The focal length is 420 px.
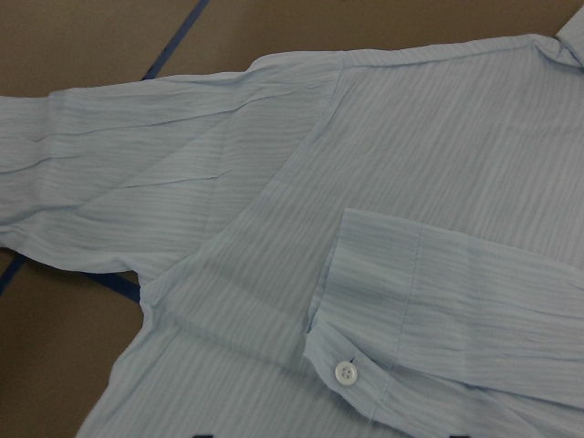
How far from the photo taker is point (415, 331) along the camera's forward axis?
0.233 m

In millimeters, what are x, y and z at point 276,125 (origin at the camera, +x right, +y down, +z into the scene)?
(-12, -67, 306)

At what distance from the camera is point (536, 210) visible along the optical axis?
0.835ft

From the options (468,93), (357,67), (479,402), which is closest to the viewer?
(479,402)

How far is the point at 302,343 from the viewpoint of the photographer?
0.785ft

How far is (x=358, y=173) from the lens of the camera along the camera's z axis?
28.0 cm

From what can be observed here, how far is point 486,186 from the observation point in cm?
26.5

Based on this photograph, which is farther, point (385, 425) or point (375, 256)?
point (375, 256)

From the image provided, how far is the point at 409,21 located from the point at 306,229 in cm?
19.2

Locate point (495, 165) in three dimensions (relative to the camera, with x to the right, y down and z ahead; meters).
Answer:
(0.130, -0.033, 0.270)

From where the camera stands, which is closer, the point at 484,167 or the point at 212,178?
the point at 484,167

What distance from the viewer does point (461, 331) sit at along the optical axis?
9.07 inches

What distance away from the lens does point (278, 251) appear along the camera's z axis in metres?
0.265

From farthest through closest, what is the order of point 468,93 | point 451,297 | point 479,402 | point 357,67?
point 357,67 → point 468,93 → point 451,297 → point 479,402

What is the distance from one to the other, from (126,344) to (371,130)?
21.1cm

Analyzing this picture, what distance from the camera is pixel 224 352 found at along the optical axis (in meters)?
0.245

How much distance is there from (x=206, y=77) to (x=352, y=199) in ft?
0.522

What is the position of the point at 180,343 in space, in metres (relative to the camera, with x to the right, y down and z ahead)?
(-0.067, 0.075, 0.250)

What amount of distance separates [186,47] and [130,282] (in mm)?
202

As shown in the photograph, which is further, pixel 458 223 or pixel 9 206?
pixel 9 206

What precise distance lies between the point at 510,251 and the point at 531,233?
0.018 metres

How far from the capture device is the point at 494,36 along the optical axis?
1.029 feet
